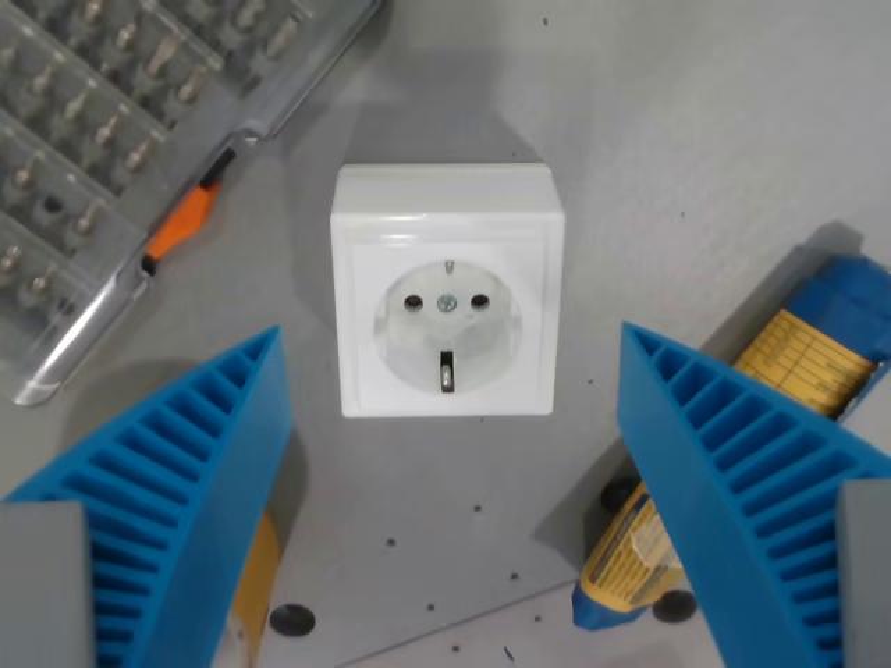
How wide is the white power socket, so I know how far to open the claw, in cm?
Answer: 6.0 cm
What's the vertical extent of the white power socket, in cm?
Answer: 5.1 cm
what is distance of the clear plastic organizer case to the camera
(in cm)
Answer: 23.0 cm
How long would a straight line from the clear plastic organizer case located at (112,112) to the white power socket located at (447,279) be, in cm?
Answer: 10.1 cm
